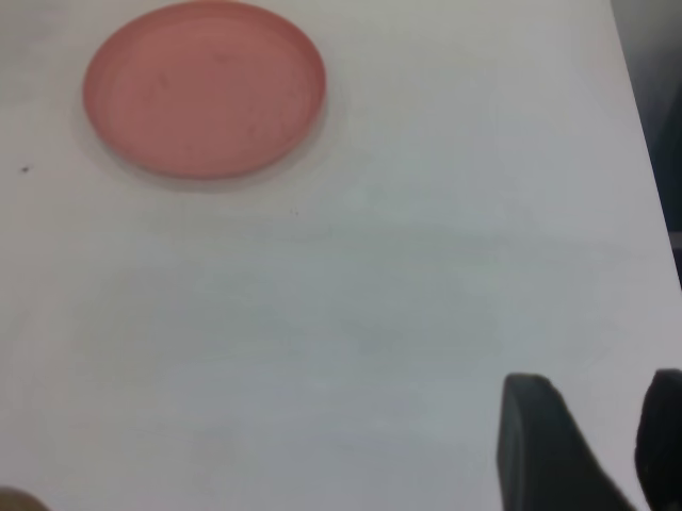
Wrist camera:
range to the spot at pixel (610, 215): 52.4 centimeters
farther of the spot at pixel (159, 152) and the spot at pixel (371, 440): the spot at pixel (159, 152)
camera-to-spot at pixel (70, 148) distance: 53.9 centimeters
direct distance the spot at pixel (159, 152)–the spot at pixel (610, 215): 36.9 centimeters
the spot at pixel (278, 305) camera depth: 47.3 centimeters
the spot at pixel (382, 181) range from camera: 53.5 centimeters
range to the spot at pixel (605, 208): 52.8 centimeters
